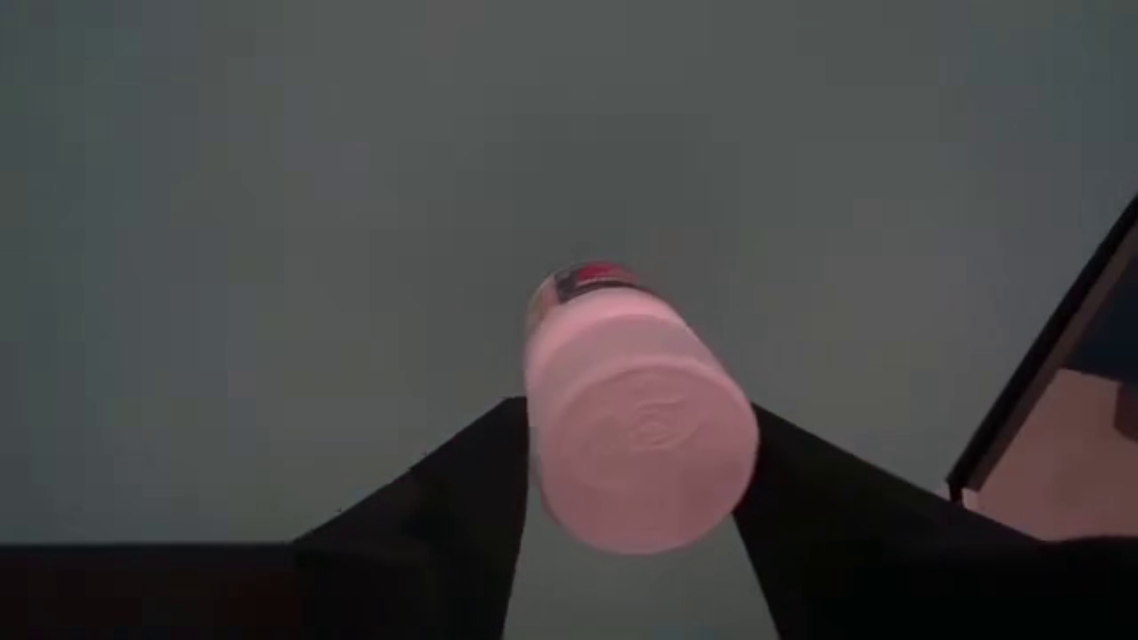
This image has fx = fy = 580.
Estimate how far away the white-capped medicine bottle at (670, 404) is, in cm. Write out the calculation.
Real span ≈ 3.2 cm
Opposite edges: (529, 417), (747, 398)
Apparent span = sqrt((747 - 529)^2 + (417 - 398)^2) = 219 px
Depth = focal length * real span / apparent span = 580 * 3.2 / 219 = 8.5 cm
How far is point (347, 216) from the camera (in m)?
0.129
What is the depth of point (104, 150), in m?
0.119
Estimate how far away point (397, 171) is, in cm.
12.8
